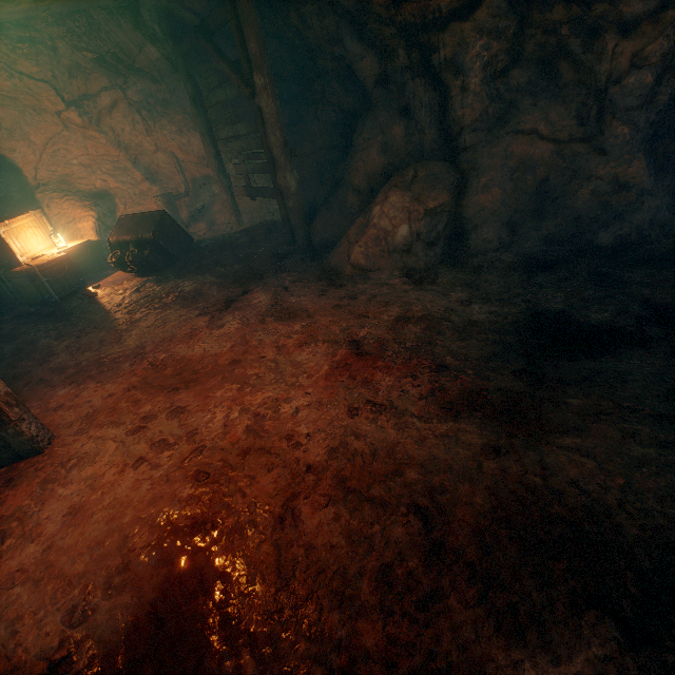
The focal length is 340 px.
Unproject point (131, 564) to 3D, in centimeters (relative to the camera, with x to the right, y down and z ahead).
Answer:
(-139, 153, 227)

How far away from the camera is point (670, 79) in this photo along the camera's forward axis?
461cm

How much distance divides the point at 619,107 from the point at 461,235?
2.52 meters

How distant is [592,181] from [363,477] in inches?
215

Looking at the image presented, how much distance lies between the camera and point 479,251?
5.61m

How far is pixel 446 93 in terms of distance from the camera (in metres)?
5.68

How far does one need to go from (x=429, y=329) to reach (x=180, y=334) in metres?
3.63

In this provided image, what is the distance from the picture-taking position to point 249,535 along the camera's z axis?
2.35m

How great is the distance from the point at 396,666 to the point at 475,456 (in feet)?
4.41

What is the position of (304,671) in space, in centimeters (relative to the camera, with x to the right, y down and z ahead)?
(-17, 171, 173)

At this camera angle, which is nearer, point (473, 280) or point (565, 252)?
point (473, 280)

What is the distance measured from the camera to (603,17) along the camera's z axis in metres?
4.27

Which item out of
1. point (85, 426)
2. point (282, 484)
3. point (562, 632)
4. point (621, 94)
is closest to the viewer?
point (562, 632)

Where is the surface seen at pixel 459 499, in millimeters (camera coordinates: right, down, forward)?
(820, 1090, 2271)

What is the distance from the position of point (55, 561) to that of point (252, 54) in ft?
23.5

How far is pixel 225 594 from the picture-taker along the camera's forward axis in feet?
6.89

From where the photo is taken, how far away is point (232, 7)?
18.3 ft

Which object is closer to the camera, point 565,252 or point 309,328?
point 309,328

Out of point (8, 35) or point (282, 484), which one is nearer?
point (282, 484)

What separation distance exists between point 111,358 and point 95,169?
8.52 meters

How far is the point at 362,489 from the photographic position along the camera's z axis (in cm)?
248

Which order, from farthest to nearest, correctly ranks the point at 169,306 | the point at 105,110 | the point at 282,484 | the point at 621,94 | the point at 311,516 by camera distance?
1. the point at 105,110
2. the point at 169,306
3. the point at 621,94
4. the point at 282,484
5. the point at 311,516

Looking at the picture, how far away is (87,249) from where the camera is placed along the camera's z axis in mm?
8828
